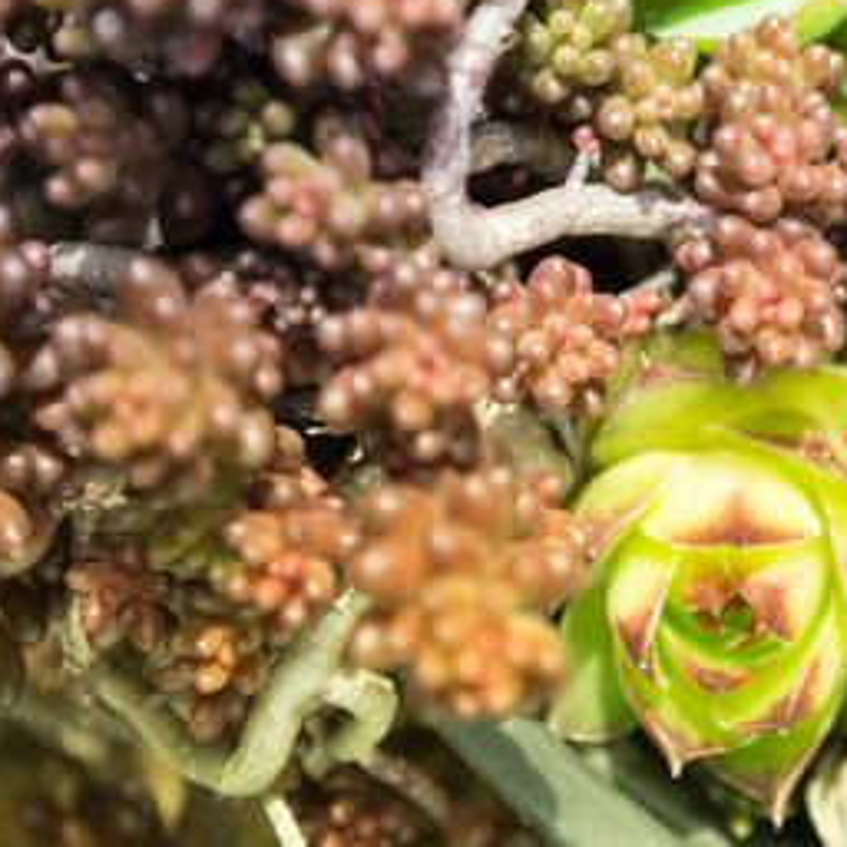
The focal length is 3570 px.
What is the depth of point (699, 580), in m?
0.316
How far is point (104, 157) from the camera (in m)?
0.279
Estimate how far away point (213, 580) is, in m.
0.294
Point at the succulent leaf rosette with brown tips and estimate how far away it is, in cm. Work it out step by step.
Position in the image: (736, 567)
Opposite edges: (709, 342), (726, 779)
Apparent size = √((726 - 709)² + (779 - 342)²) = 437 px
Physical size ≈ 3.9 cm
Distance = focal length · physical size / apparent size = 3570 · 3.9 / 437 = 31.9 cm
